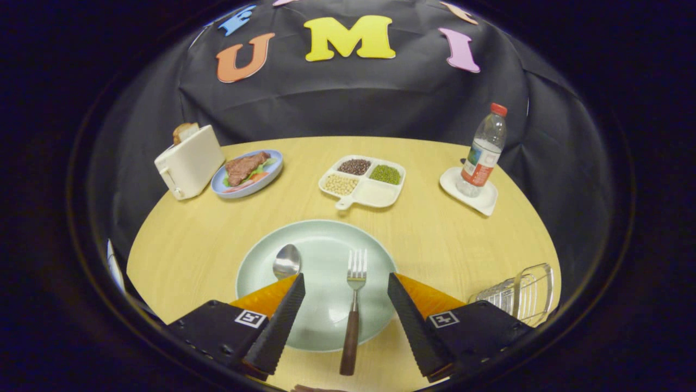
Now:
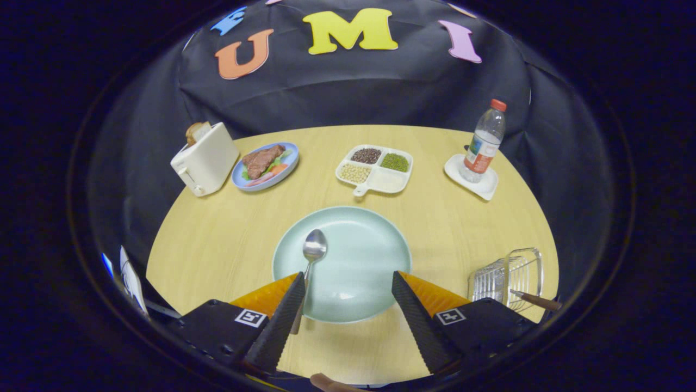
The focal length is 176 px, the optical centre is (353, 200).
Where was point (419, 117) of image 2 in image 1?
[413, 130]
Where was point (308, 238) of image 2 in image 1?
[279, 254]
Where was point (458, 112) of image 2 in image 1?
[453, 125]
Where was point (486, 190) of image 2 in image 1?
[485, 205]
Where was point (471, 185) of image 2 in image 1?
[468, 200]
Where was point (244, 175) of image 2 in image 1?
[225, 181]
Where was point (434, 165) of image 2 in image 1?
[428, 178]
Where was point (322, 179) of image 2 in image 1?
[304, 189]
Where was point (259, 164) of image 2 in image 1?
[241, 171]
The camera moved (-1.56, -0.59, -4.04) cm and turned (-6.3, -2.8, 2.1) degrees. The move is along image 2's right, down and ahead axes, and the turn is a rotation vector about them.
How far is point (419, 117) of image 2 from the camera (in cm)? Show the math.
Same point in image 1: (413, 130)
Lens distortion: too large to triangulate
Depth by eye ≈ 66.6 cm
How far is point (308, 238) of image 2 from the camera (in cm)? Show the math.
Same point in image 1: (279, 254)
Lens distortion: too large to triangulate
Depth by eye ≈ 27.8 cm
